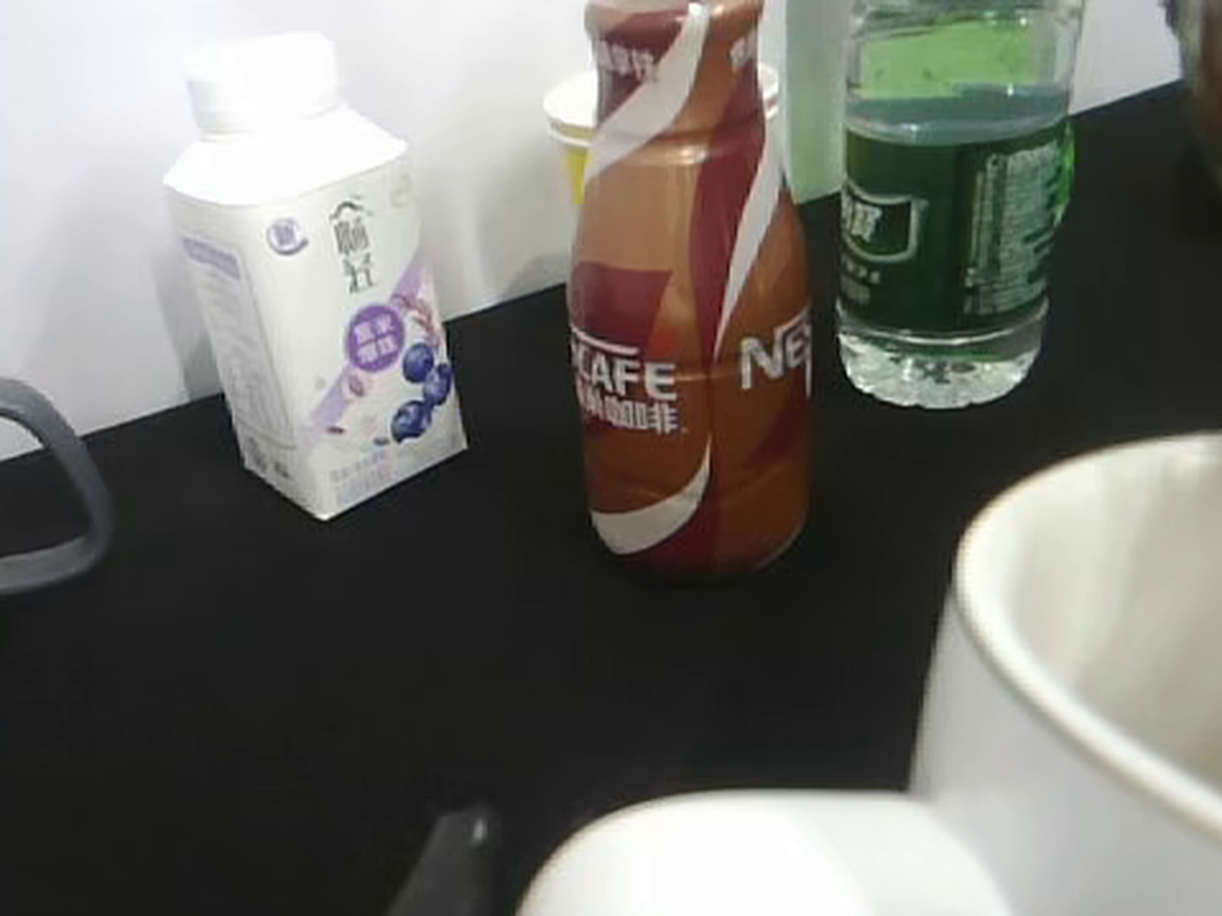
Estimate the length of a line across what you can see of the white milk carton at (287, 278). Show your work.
Physical span: about 6.5 cm
Endpoints: (198, 296), (419, 252)
Span in the image = sqrt((419 - 198)^2 + (296 - 252)^2) = 225 px
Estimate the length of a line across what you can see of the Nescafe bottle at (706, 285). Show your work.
Physical span: about 5.5 cm
Endpoints: (567, 288), (807, 283)
Span in the image = sqrt((807 - 567)^2 + (288 - 283)^2) = 240 px
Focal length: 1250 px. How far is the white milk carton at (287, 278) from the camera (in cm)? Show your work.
Distance from the camera = focal length * physical span / span in the image = 1250 * 6.5 / 225 = 36.1 cm
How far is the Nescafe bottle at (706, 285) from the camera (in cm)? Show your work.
Distance from the camera = focal length * physical span / span in the image = 1250 * 5.5 / 240 = 28.6 cm
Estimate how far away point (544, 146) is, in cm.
47.0
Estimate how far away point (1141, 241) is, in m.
0.442
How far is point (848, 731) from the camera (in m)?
0.258
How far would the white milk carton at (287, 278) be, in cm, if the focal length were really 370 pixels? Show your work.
Distance from the camera = focal length * physical span / span in the image = 370 * 6.5 / 225 = 10.7 cm
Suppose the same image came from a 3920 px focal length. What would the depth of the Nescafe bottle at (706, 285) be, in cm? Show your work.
Distance from the camera = focal length * physical span / span in the image = 3920 * 5.5 / 240 = 89.8 cm
